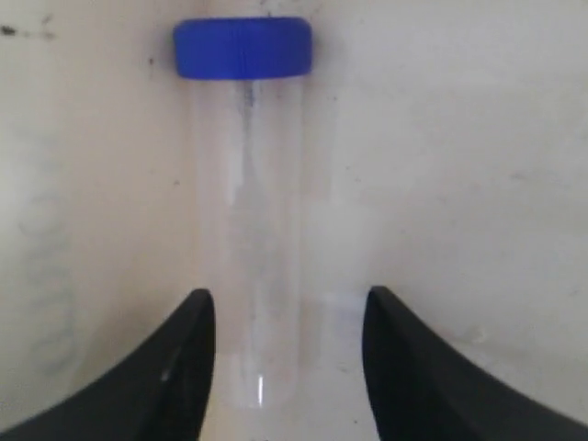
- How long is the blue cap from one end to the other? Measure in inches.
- 1.3 inches.
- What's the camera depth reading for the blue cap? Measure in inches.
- 4.1 inches.
